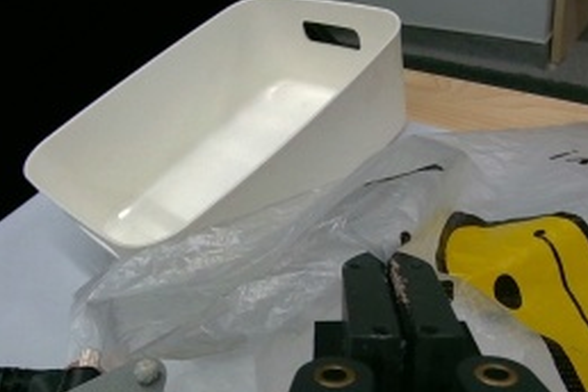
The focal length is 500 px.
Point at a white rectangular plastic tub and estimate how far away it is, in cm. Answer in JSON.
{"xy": [263, 105], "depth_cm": 51.9}
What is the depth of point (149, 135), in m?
0.46
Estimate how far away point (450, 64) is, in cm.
156.7
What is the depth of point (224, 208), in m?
0.30
